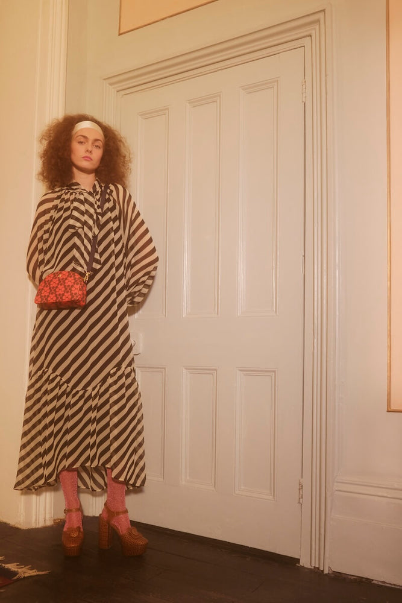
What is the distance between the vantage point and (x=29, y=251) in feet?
7.97

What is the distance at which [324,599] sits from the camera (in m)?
1.78

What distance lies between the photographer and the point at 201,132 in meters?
2.57

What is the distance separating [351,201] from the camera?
2129mm

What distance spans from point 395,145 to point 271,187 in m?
0.53

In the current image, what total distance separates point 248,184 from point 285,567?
1550 mm

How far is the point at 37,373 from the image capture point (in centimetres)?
231

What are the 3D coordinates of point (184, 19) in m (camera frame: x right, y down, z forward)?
(-0.08, -1.32, 2.60)

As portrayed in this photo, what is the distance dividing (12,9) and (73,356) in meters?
1.92

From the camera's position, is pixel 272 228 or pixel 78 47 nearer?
pixel 272 228

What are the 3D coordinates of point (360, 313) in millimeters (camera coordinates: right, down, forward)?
(600, 47, 2090)

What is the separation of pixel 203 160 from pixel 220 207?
0.25 m

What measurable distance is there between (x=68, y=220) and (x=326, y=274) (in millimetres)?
1060

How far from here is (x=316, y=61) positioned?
7.32 feet

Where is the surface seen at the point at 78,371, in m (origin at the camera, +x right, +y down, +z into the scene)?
(-0.49, 0.28, 2.24)

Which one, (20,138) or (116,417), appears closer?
(116,417)

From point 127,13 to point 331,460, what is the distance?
7.67 feet

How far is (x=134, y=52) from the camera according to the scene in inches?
107

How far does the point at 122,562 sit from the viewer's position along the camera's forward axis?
2082 mm

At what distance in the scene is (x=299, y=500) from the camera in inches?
84.3

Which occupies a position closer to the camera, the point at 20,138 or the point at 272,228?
the point at 272,228
